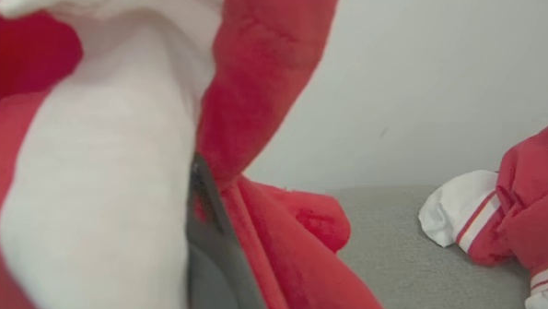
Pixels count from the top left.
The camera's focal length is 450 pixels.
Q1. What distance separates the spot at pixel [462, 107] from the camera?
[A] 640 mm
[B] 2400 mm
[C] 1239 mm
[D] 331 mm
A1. A

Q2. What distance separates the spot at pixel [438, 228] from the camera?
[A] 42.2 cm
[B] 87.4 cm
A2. A

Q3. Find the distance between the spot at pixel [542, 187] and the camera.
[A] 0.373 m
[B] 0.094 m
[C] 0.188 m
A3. A

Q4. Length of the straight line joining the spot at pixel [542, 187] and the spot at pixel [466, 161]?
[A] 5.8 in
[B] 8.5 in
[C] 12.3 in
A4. C

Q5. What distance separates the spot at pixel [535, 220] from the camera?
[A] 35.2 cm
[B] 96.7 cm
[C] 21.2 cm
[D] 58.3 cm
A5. A

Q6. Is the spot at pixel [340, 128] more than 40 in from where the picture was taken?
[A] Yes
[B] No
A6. B

